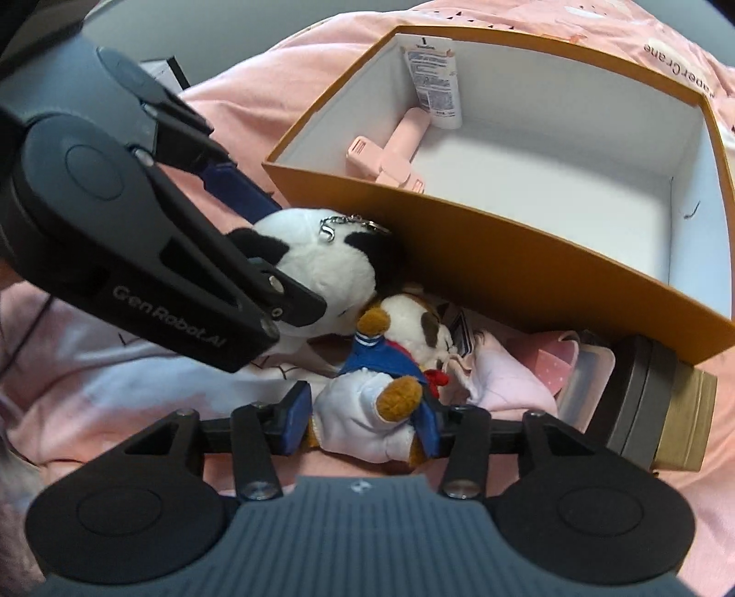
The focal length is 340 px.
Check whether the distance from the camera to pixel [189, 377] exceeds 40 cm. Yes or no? no
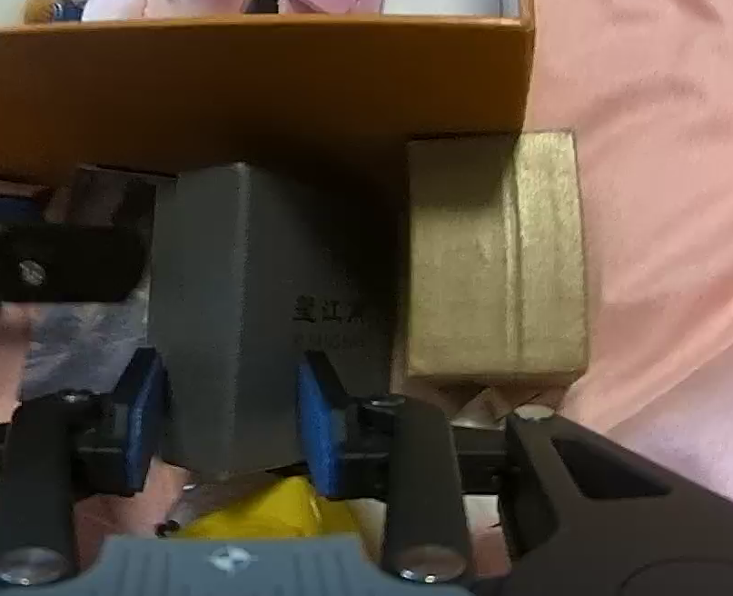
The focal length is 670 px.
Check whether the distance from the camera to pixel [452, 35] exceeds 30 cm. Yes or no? no
